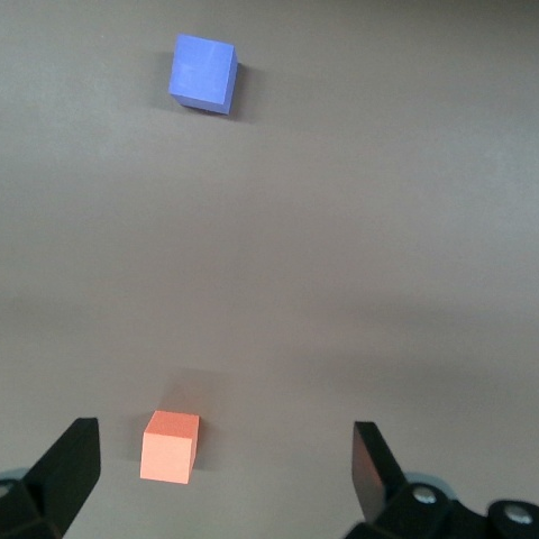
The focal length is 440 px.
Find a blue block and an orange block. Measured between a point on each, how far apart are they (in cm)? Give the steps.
Blue block: at (204, 62), depth ≈ 44.7 cm
Orange block: at (172, 432), depth ≈ 53.6 cm
Gap in the image plane ≈ 41.9 cm
Depth gap = 53.6 - 44.7 = 8.9 cm
Distance = sqrt(gap in the image plane^2 + depth gap^2) = sqrt(41.9^2 + 8.9^2) = 42.8 cm
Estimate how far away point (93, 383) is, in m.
0.577
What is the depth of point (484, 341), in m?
0.558
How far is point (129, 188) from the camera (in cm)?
53.1
